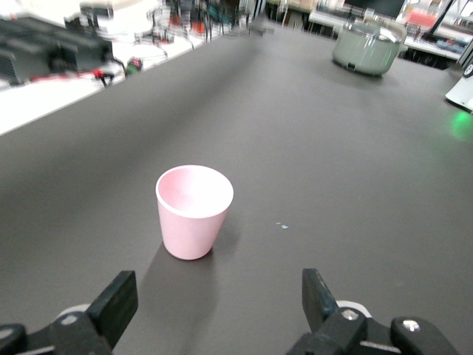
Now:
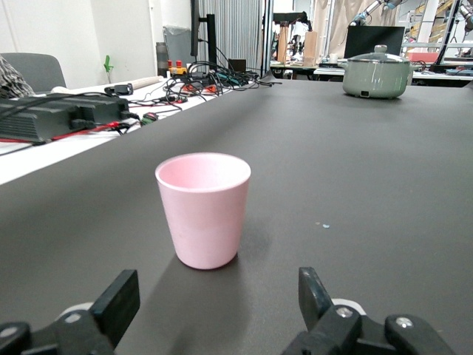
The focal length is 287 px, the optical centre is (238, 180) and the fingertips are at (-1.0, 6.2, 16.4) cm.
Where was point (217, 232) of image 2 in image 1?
[200, 237]
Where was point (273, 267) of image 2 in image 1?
[239, 262]
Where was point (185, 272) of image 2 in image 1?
[171, 260]
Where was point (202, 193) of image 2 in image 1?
[195, 218]
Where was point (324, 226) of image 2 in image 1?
[283, 227]
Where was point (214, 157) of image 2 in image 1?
[204, 171]
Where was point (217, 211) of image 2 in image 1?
[204, 228]
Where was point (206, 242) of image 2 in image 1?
[190, 243]
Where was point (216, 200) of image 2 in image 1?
[204, 222]
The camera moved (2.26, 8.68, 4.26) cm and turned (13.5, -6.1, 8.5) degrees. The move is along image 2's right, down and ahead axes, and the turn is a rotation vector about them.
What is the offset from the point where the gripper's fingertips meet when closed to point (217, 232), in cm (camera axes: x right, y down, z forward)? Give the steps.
In image 1: (200, 237)
Lens distortion: small
Corrected for the turn = (200, 237) rotated by (-13.5, 6.1, -8.5) degrees = (244, 315)
Disparity in y = 315 − 232 = 83 px
Pixels from centre = 315 − 180 = 135 px
Depth = (focal length × move down − pixels from centre × move ahead) / disparity = (287 × 8.68 − 135 × 4.26) / 83 = (2491.16 − 575.1) / 83 = 1916.06 / 83 = 23.1 cm
Right of the camera = (x − centre x) × depth / focal length = (217 − 238) × 23.1 / 287 = -1.7 cm
Down from the camera = (y − centre y) × depth / focal length = (232 − 180) × 23.1 / 287 = 4.2 cm
Offset = (right, down, depth) − fingertips = (-1.7, 4.2, 23.1) − (-1.0, 6.2, 16.4) = (-0.7, -2.0, 6.7) cm
Would the fingertips close on that exact spot? no
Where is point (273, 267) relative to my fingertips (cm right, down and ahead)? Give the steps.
In image 1: (239, 262)
Lens distortion: small
Corrected for the turn = (239, 262) rotated by (-13.5, 6.1, -8.5) degrees = (290, 339)
Disparity in y = 339 − 267 = 72 px
Pixels from centre = 339 − 180 = 159 px
Depth = (focal length × move down − pixels from centre × move ahead) / disparity = (287 × 8.68 − 159 × 4.26) / 72 = (2491.16 − 677.34) / 72 = 1813.82 / 72 = 25.2 cm
Right of the camera = (x − centre x) × depth / focal length = (273 − 238) × 25.2 / 287 = 3.1 cm
Down from the camera = (y − centre y) × depth / focal length = (267 − 180) × 25.2 / 287 = 7.6 cm
Offset = (right, down, depth) − fingertips = (3.1, 7.6, 25.2) − (-1.0, 6.2, 16.4) = (4.1, 1.4, 8.8) cm
Would the fingertips close on that exact spot? no
